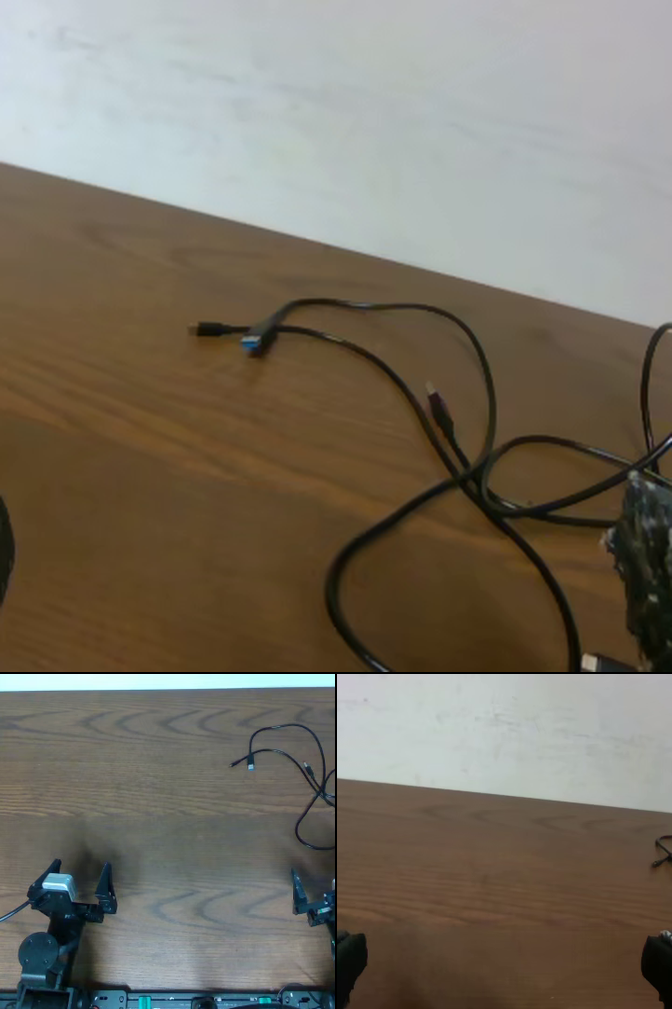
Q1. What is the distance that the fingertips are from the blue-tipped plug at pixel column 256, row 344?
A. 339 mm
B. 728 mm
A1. A. 339 mm

